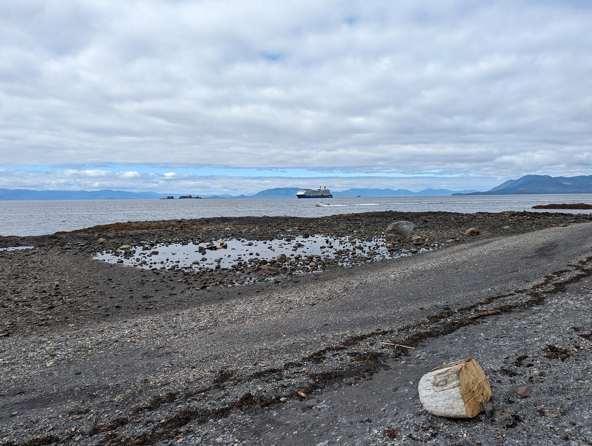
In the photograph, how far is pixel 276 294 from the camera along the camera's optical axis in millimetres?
13414

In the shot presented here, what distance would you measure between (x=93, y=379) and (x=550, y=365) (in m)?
8.27

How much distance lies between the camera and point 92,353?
8305mm

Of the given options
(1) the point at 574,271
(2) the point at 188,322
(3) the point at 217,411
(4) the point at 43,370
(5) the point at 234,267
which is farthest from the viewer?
(5) the point at 234,267

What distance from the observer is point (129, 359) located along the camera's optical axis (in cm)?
786

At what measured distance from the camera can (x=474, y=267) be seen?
1567 centimetres

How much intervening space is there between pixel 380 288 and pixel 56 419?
10157 millimetres

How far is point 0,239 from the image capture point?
2988 cm

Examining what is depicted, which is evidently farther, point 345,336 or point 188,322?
point 188,322

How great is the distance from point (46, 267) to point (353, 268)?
1563 cm

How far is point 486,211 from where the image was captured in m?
74.1

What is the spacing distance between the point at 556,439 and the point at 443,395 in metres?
1.28

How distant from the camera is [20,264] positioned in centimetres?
1892

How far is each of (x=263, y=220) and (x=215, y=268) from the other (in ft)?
91.9

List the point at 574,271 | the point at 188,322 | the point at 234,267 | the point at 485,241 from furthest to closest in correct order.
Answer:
1. the point at 485,241
2. the point at 234,267
3. the point at 574,271
4. the point at 188,322

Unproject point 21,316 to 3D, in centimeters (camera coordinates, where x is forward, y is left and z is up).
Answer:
(1125, 851, -289)

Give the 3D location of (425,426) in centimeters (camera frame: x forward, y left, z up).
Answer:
(475, -169, -266)

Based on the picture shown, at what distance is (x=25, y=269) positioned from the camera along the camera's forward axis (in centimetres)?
1789

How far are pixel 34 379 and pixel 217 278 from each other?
9.48m

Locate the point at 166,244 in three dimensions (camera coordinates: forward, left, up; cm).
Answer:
(2775, 990, -161)

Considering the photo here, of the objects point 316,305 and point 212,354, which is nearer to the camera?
point 212,354

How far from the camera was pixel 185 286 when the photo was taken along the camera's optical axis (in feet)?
50.0

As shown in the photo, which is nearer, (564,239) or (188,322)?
(188,322)
